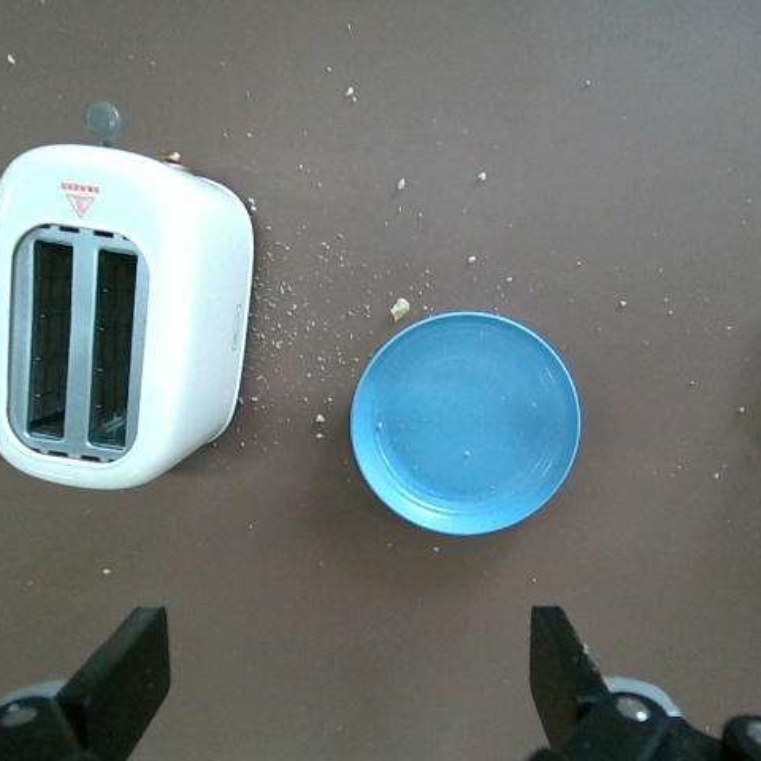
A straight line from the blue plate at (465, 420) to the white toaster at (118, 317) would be 12 inches long.
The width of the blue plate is 8 inches.
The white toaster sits 16 inches from the camera.
